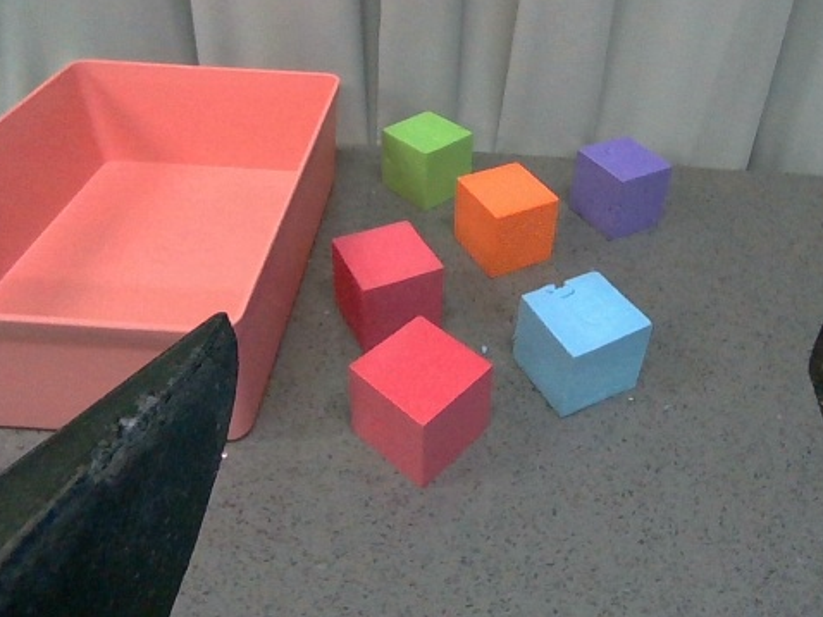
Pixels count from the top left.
Q1. For the slowest grab of the marked blue block located at (x=581, y=335), should the gripper parked at the left or right edge of the picture be used?
A1. left

Q2. Would an on-camera flash light the purple cube located at (x=622, y=180) less strongly than the pink cube located at (x=419, y=390)?
A2. yes

Q3. When the pink cube located at (x=419, y=390) and the marked blue block located at (x=581, y=335) are slid together sideways, which edge of the pink cube located at (x=419, y=390) makes contact, left or right?
A3. right

Q4. Starting your eye at the pink cube located at (x=419, y=390) in the image and moving it to the purple cube located at (x=622, y=180), does your gaze move right or left?
A4. right

Q5. Suppose the image is mirrored top-to-bottom; is the marked blue block located at (x=581, y=335) then positioned higher in it than the purple cube located at (x=622, y=180)?
A5. yes

Q6. Cropping away the lower part of the picture bit by bit, which of the pink cube located at (x=419, y=390) or the purple cube located at (x=622, y=180) is the last to remain?
A6. the purple cube

